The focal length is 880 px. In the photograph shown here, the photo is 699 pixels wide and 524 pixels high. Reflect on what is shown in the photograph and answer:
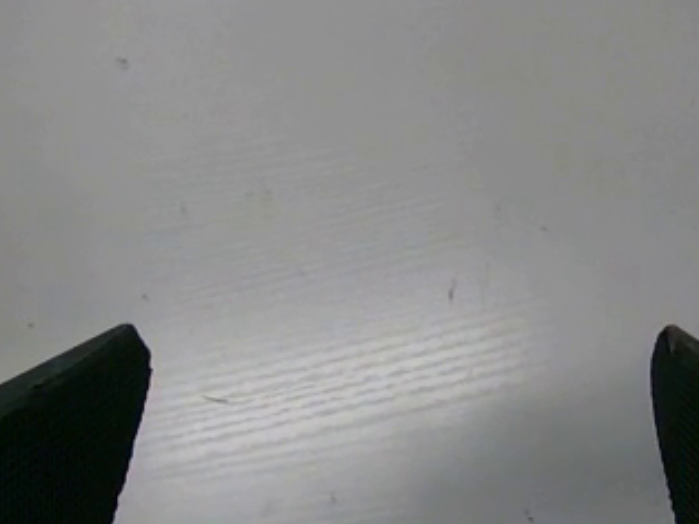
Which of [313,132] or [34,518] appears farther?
[313,132]

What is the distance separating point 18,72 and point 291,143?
5.62 inches

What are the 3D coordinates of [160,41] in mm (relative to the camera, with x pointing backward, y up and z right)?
(-430, 107, -91)

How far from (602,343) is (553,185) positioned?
2.91 inches

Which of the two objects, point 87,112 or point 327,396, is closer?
point 327,396

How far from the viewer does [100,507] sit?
0.134 meters

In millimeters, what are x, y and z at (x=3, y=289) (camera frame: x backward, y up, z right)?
(-422, -13, -161)

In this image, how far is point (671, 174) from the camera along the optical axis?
0.381m

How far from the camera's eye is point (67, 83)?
434 millimetres

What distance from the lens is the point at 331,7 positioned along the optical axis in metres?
0.419

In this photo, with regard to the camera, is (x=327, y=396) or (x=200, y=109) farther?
(x=200, y=109)

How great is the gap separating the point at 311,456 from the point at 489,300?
10.3 cm

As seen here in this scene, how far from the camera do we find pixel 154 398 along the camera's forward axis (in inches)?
15.82

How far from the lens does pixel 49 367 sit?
122 millimetres

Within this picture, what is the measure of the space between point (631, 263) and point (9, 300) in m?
0.286

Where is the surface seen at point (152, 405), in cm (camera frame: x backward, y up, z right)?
(-40.1, -6.4, -8.8)

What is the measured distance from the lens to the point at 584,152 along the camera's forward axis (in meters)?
0.389

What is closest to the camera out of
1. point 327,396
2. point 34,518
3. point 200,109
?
point 34,518

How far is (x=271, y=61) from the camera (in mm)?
419

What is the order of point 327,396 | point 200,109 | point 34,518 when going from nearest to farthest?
point 34,518
point 327,396
point 200,109

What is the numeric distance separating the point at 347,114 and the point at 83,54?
0.135 meters

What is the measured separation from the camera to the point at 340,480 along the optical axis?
0.382 meters

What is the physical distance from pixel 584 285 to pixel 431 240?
0.233 ft
